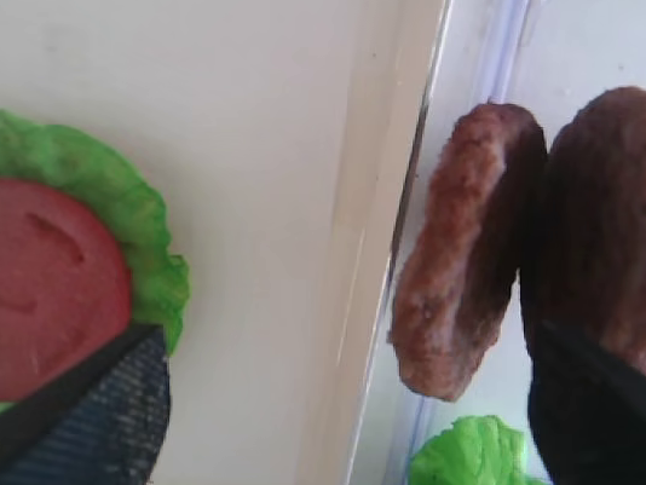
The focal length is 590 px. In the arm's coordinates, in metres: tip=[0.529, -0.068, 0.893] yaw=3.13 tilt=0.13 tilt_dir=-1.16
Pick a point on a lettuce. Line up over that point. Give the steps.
Lettuce: at (1, 145)
Spot straight below the gripper: (361, 234)
Offset right in the picture ≈ -0.121 m
Offset up in the picture ≈ 0.034 m
Picture right, in the arm's axes = (cos(yaw), sin(yaw)) = (cos(3.13), sin(3.13)) = (-1.000, 0.012)
Picture up, in the arm's axes = (-sin(yaw), cos(yaw)) = (-0.012, -1.000)
Move = offset right × picture right + offset up × picture up = -0.121 × (-1.000, 0.012) + 0.034 × (-0.012, -1.000) = (0.121, -0.035) m
New position = tip + move = (0.529, -0.068) + (0.121, -0.035) = (0.650, -0.103) m
Length of the move = √(0.121² + (-0.035)²) = 0.126 m
Lined up before the move (within 0.02 m)? 0.126 ≥ 0.02, so no
